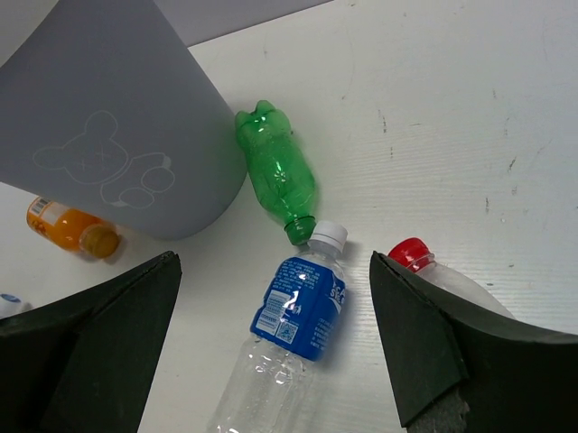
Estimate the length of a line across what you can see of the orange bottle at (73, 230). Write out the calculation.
Real span ≈ 12.7 cm
Endpoints: (27, 213), (117, 247)
Span in the image = sqrt((117 - 27)^2 + (247 - 213)^2) = 96 px
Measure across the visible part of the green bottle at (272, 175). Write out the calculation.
Real span ≈ 6.0 cm
Endpoints: (253, 184), (305, 161)
Span in the image = sqrt((305 - 253)^2 + (184 - 161)^2) = 57 px
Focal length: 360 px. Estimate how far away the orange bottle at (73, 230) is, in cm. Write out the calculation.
Depth = focal length * real span / span in the image = 360 * 12.7 / 96 = 47.6 cm
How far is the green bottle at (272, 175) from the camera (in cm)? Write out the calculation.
Depth = focal length * real span / span in the image = 360 * 6.0 / 57 = 37.9 cm
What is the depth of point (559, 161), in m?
0.290
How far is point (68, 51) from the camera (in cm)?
22.5
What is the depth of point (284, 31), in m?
0.511
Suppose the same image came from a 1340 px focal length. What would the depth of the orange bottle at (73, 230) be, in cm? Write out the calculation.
Depth = focal length * real span / span in the image = 1340 * 12.7 / 96 = 177.3 cm
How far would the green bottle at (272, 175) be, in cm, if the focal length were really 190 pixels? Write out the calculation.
Depth = focal length * real span / span in the image = 190 * 6.0 / 57 = 20.0 cm
